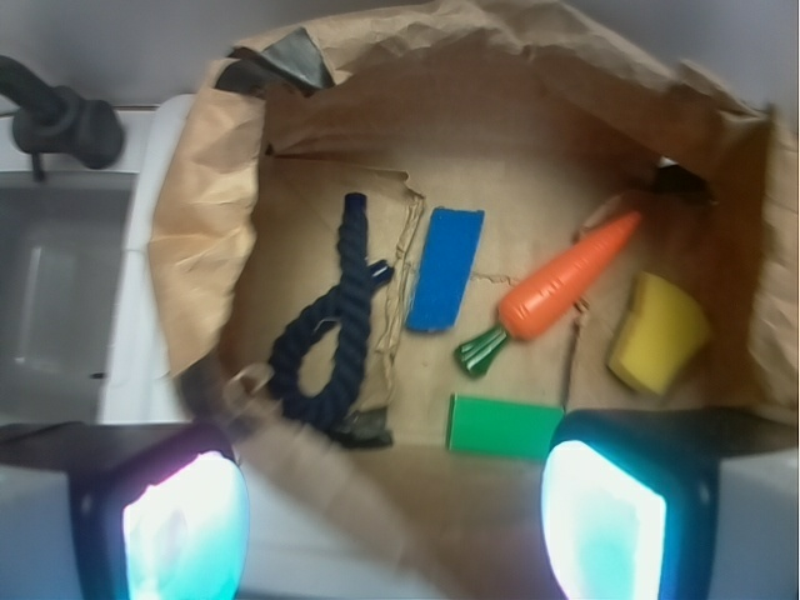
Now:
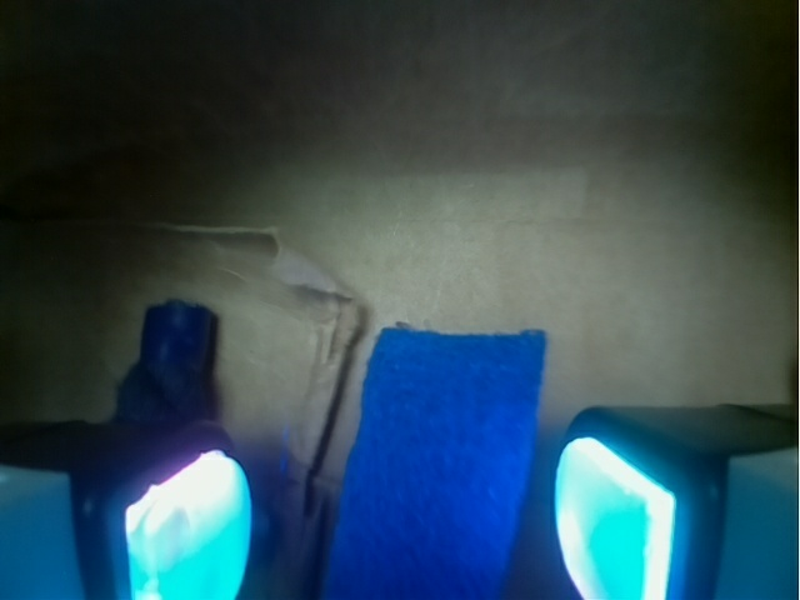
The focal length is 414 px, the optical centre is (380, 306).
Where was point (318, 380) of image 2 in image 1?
[409, 224]
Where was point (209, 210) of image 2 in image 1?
[368, 161]
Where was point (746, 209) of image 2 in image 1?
[564, 181]
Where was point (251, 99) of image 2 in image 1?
[395, 123]
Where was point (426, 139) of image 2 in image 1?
[453, 144]
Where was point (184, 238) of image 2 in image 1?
[358, 170]
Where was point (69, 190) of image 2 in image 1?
[309, 145]
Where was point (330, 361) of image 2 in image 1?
[414, 219]
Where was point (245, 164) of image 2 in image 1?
[384, 145]
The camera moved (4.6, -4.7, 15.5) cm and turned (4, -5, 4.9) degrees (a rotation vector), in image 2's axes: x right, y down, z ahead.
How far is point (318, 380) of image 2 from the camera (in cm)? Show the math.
In image 1: (409, 224)
Lens distortion: small
Corrected for the turn = (409, 224) rotated by (-4, 5, -4.9) degrees = (439, 249)
Disparity in y = 249 - 380 = -131 px
Pixels from centre = 249 - 306 = -57 px
Depth = (focal length * move down - pixels from centre * move ahead) / disparity = (414 * (-4.7) - (-57) * 15.5) / (-131) = (-1945.8 - (-883.5)) / (-131) = -1062.3 / (-131) = 8.1 cm
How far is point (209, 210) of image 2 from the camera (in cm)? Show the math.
In image 1: (368, 161)
Lens distortion: small
Corrected for the turn = (368, 161) rotated by (-4, 5, -4.9) degrees = (393, 193)
Disparity in x = 393 - 209 = 184 px
Pixels from centre = 393 - 380 = 13 px
Depth = (focal length * move right - pixels from centre * move ahead) / disparity = (414 * 4.6 - 13 * 15.5) / 184 = (1904.4 - 201.5) / 184 = 1702.9 / 184 = 9.3 cm
